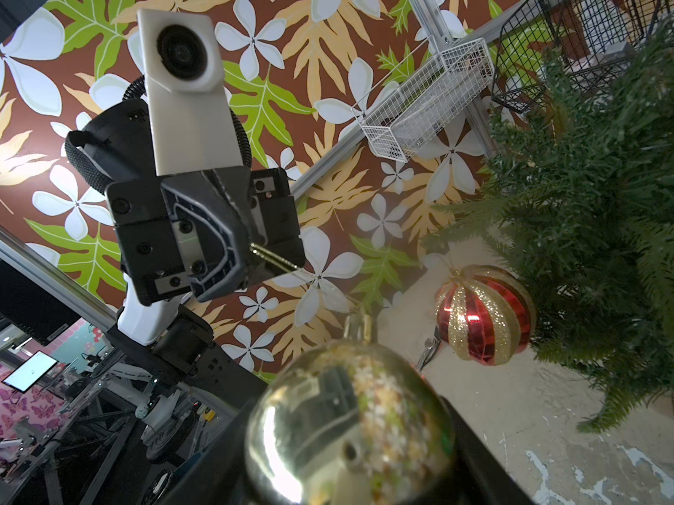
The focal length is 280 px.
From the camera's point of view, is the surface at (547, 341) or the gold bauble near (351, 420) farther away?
The surface at (547, 341)
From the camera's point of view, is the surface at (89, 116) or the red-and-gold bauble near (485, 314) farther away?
The surface at (89, 116)
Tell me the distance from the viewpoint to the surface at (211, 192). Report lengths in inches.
5.3 inches
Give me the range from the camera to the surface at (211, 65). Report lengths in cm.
15.0 centimetres
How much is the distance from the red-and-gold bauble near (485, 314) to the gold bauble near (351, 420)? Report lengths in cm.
17.3 centimetres
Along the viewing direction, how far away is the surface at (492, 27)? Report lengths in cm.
55.3 centimetres
